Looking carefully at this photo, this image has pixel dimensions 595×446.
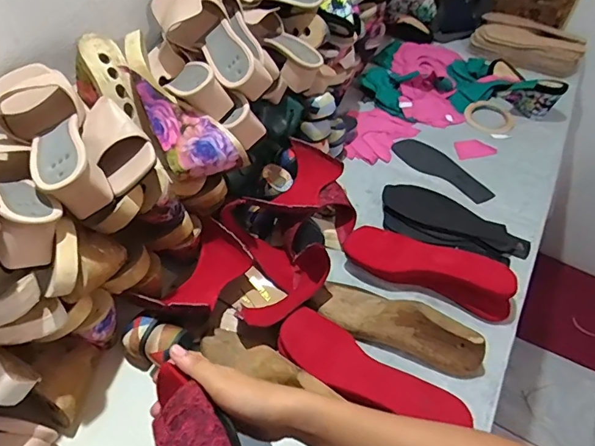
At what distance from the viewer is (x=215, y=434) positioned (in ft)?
1.18

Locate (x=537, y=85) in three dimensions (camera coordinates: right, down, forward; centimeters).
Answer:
(52.2, -30.0, 102.0)

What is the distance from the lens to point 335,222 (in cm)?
75.3

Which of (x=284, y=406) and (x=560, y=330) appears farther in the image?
(x=560, y=330)

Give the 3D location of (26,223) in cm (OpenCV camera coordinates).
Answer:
(-25.0, 0.0, 41.2)

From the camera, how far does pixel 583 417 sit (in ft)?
4.56

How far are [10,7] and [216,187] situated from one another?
336mm

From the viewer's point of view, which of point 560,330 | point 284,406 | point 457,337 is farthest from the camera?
point 560,330

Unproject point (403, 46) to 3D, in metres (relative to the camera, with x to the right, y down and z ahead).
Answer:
(0.278, -0.467, 1.217)

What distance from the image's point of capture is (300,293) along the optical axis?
0.65 meters

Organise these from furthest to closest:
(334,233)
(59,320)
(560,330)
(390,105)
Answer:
(560,330) > (390,105) > (334,233) > (59,320)

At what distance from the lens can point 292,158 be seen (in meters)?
0.81

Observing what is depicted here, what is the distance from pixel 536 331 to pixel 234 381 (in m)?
1.47

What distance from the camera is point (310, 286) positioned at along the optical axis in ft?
2.14

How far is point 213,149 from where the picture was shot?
1.902 ft

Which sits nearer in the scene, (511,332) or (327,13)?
(511,332)

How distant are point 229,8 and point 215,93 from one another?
0.623 ft

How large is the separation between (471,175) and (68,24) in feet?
2.39

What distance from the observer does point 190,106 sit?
59.5 cm

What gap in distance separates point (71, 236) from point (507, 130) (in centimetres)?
90.8

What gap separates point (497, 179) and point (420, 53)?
0.46 meters

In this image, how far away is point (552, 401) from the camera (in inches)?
55.48

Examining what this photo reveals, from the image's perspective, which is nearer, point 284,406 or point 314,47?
point 284,406
